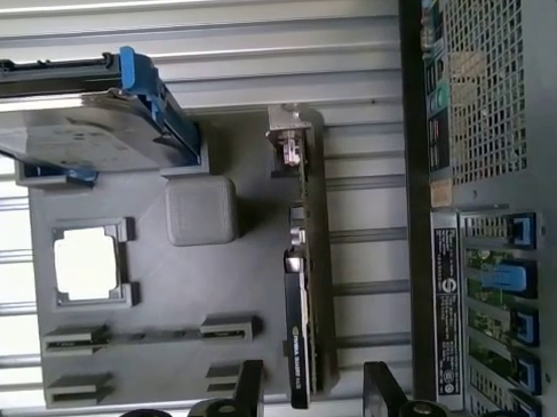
- What distance is the grey holder tray at [162, 299] from the camera at?
- 33 centimeters.
- What is the Euclidean distance between the grey holder tray at [162, 299] and the square CPU chip at [87, 264]?
- 6 centimeters.
- Which has the larger depth value, the square CPU chip at [87, 264] or the hard drive at [55, 117]?
- The square CPU chip.
- Say the depth of the spot at [86, 187].
- 33 centimeters.
- Let me know the depth of the gpu at [301, 299].
- 25 centimeters.
- Report the depth value at the spot at [325, 23].
- 34 centimeters.
- In this picture, how far from the camera is the spot at [260, 256]?
- 33 centimeters.
